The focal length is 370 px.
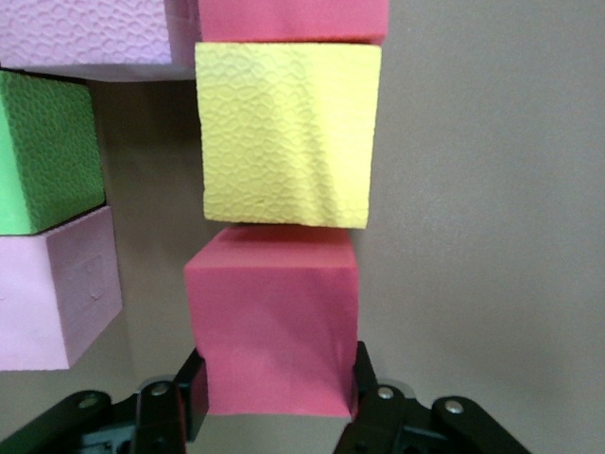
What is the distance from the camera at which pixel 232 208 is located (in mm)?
131

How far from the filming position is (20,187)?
0.450 ft

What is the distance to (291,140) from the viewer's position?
12.3 centimetres

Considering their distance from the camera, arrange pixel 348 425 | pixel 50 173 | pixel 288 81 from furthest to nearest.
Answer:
pixel 50 173, pixel 288 81, pixel 348 425

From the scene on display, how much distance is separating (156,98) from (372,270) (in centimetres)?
14.2

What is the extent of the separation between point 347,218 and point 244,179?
3.9cm

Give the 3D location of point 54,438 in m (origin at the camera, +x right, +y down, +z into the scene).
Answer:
(-0.063, 0.052, 0.091)

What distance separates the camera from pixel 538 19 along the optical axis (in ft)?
0.520

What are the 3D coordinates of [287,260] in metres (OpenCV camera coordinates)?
(-0.006, 0.010, 0.128)

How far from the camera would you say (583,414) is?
0.703 ft

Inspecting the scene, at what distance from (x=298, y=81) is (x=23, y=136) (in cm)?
10.7

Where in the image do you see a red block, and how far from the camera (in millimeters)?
(274, 323), 129 millimeters

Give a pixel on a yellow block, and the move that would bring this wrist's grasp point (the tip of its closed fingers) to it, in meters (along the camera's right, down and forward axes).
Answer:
(284, 132), offset (0.003, -0.095, -0.042)

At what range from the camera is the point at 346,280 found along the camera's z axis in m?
0.123

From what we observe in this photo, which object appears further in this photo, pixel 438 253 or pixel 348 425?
pixel 438 253

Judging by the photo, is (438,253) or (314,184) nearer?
(314,184)

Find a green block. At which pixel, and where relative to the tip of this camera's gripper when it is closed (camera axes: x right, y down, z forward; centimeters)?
(46,150), offset (-9.7, -9.6, -1.4)

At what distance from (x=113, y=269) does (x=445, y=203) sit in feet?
0.602

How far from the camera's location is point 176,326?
21.9 centimetres

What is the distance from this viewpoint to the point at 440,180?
18.2 centimetres
